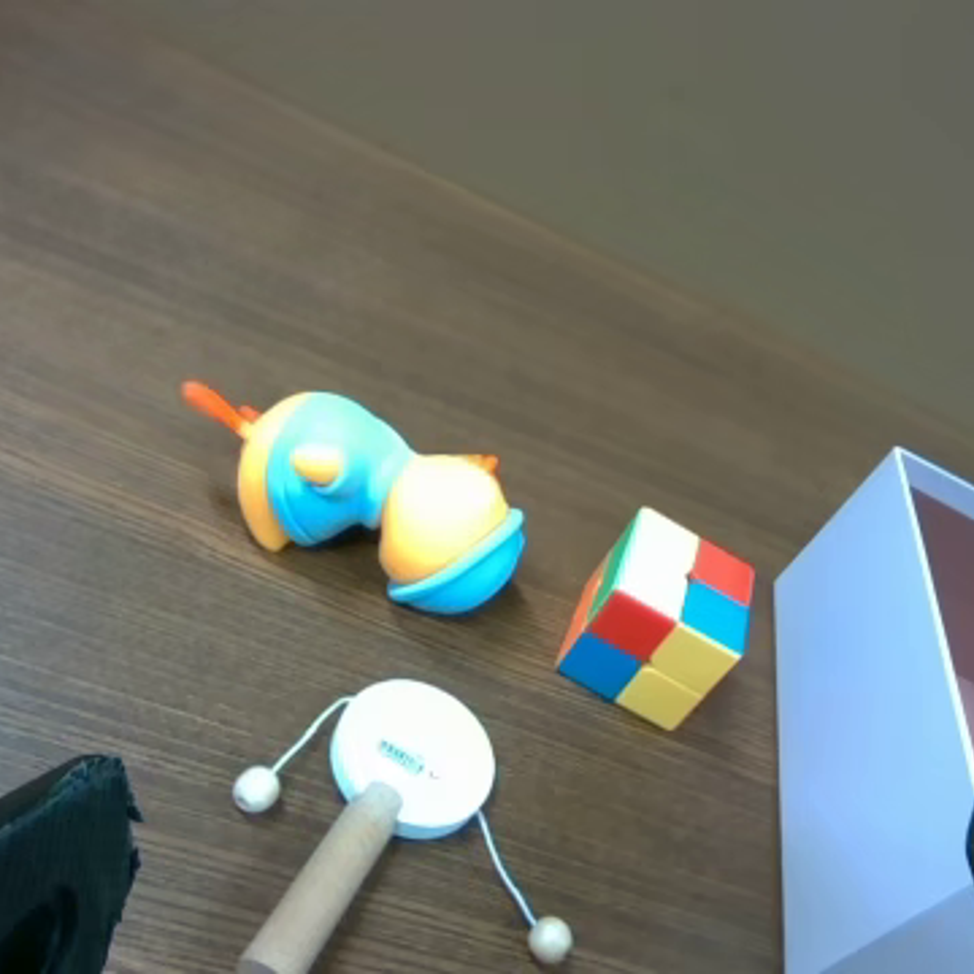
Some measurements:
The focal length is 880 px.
### Would the left-right distance between the wooden handle seen at (326, 883) and the colour cube seen at (656, 615) start shrinking if the wooden handle seen at (326, 883) rolled toward the right of the picture?
Yes

### Could the gripper sweep through the whole right half of the photo and hit the wooden handle seen at (326, 883)?
No

